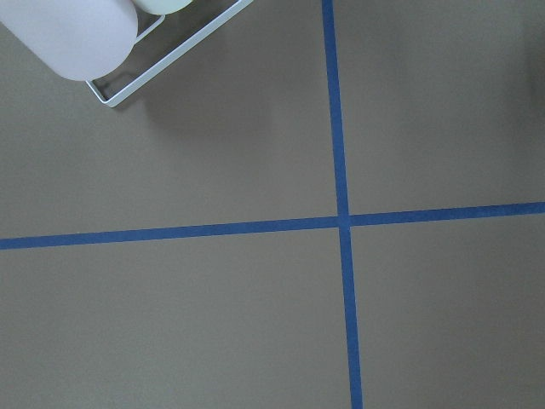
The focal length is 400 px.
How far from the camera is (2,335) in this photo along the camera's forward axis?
37.0cm

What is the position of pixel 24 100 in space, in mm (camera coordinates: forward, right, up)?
(371, -234, 100)

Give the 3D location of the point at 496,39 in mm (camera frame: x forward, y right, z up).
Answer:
(346, 196, 147)

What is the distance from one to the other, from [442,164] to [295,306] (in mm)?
180

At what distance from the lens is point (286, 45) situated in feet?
1.17

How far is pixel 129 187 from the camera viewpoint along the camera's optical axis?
36.4 centimetres

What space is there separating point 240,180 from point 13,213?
0.22 m

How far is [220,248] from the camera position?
35.8 cm

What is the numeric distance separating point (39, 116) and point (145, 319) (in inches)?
8.43

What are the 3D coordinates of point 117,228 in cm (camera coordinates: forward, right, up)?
(36.4, -14.2, -2.0)

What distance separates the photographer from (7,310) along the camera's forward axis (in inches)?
14.55

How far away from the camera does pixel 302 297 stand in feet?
1.16

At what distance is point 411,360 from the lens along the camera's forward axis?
347 millimetres

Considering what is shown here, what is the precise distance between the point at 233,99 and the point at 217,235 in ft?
0.41

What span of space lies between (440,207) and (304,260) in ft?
0.42

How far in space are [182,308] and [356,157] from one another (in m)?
0.21

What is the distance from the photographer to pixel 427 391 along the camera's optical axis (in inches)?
13.61

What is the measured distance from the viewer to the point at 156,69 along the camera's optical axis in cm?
35.7
